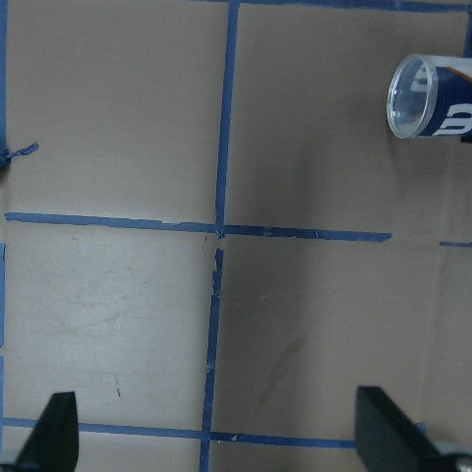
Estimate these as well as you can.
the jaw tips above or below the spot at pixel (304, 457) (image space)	Above
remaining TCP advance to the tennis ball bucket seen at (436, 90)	25 cm
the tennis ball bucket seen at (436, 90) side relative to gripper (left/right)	Right
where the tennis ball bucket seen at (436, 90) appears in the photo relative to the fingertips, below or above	Above
